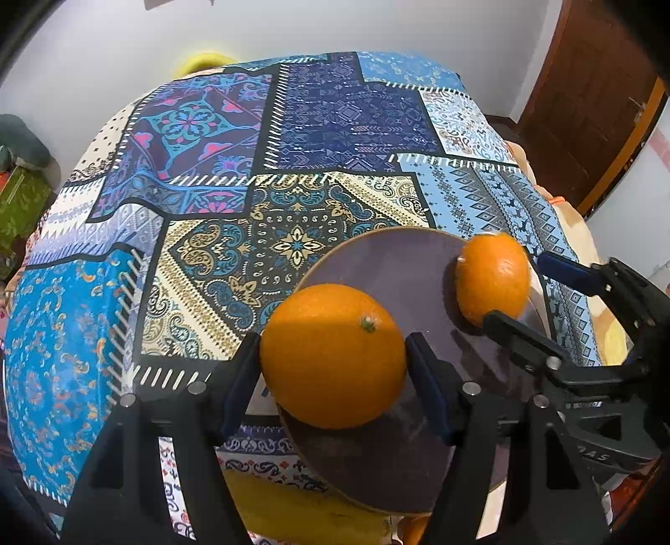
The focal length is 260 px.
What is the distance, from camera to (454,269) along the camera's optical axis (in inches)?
6.95

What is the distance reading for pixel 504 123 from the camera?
1.503m

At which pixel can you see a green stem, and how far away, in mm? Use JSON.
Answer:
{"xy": [368, 324], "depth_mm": 98}

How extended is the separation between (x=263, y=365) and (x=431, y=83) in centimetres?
43.7

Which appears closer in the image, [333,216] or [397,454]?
[397,454]

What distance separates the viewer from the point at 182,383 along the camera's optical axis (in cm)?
13.1

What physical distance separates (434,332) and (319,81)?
1.196 ft

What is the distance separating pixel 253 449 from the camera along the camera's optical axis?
4.65 inches

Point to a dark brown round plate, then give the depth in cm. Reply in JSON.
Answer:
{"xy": [390, 268], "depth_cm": 17.2}

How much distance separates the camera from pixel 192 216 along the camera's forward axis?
196mm

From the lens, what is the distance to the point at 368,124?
0.912 feet

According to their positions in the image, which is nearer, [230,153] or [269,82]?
[230,153]

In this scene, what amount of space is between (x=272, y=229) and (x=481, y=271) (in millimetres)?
155

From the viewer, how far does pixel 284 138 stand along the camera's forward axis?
0.258 metres

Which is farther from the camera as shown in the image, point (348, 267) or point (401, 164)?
point (401, 164)

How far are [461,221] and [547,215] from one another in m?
0.131

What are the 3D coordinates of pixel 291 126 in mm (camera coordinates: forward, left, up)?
(268, 52, 169)

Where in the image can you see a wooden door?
(595,97)

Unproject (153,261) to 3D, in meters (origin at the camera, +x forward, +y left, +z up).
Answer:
(0.169, 0.146, 0.007)

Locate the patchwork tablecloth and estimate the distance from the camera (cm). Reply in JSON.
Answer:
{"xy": [293, 168], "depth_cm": 23.9}

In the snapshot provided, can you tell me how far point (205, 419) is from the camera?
6.1 centimetres
